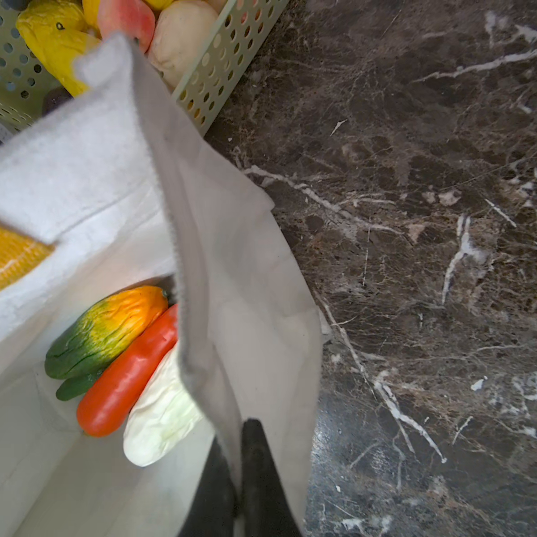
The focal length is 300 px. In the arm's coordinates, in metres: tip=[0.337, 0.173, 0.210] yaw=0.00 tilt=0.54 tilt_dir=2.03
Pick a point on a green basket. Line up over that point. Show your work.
Green basket: pixel (0, 79)
Where the gripper would land: (291, 325)
Error right in the picture: about -0.286 m
Error up in the picture: about 0.231 m
Picture right, in the arm's axes = (cos(yaw), sin(yaw)) = (cos(0.00), sin(0.00)) = (1.000, 0.000)
Picture up, in the arm's axes = (-sin(yaw), cos(yaw)) = (0.000, 1.000)
Move = error right * picture right + error up * picture up = -0.286 * (1.000, 0.000) + 0.231 * (0.000, 1.000) = (-0.286, 0.231) m
Target = tip + move = (0.337, 0.173) + (-0.286, 0.231) = (0.051, 0.404) m
Length of the move = sqrt((-0.286)^2 + 0.231^2) = 0.368 m
Lined up before moving (within 0.02 m)? 0.368 >= 0.02, so no
